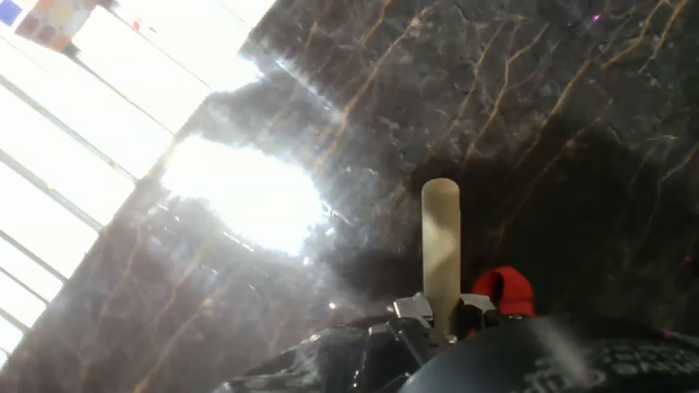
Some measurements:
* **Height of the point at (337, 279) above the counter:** 0.0 cm
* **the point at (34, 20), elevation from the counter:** 4.5 cm
